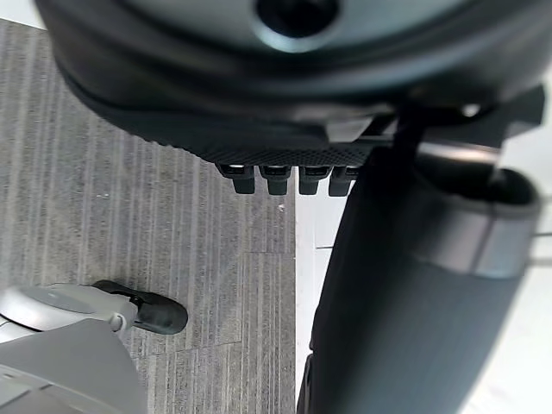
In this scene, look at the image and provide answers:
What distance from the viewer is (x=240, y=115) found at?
52mm

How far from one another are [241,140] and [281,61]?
0.068 ft

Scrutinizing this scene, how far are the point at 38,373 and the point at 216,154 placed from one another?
187 mm

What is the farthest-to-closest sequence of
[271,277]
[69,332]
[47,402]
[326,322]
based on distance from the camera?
[271,277], [69,332], [47,402], [326,322]

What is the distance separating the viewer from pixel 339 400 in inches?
2.48

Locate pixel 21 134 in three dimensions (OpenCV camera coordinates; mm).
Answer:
(-500, -159, 475)

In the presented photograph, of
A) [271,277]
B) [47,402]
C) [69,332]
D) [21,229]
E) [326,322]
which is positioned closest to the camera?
[326,322]

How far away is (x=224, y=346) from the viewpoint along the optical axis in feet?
2.04

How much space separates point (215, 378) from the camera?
1.991 feet

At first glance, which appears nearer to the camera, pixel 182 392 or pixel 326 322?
pixel 326 322

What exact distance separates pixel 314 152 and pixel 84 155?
627 millimetres

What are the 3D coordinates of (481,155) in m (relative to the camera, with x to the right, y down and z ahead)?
(0.035, -0.011, 0.047)

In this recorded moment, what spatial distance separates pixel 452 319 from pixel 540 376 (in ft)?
1.19

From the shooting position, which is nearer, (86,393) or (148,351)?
(86,393)

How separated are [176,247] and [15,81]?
43.6 cm

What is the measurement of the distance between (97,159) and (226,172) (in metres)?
0.56

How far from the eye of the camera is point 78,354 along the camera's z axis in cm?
18.7

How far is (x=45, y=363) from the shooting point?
0.528 feet

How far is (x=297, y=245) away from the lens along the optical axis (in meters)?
0.73

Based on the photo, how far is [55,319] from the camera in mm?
252

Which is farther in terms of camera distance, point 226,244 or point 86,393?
point 226,244

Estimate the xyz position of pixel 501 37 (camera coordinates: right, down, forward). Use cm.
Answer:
(3.1, -2.7, 3.8)

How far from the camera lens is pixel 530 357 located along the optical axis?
0.28 meters
